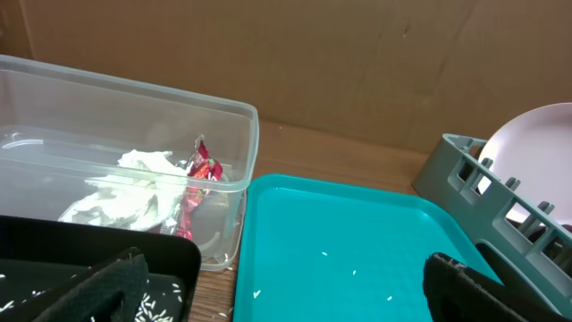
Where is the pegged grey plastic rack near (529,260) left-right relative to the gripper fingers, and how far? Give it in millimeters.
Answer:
My estimate is 271 mm right.
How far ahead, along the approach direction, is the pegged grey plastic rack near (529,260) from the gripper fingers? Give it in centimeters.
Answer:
16.9 cm from the fingertips.
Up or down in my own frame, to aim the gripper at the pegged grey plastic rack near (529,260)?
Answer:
Move down.
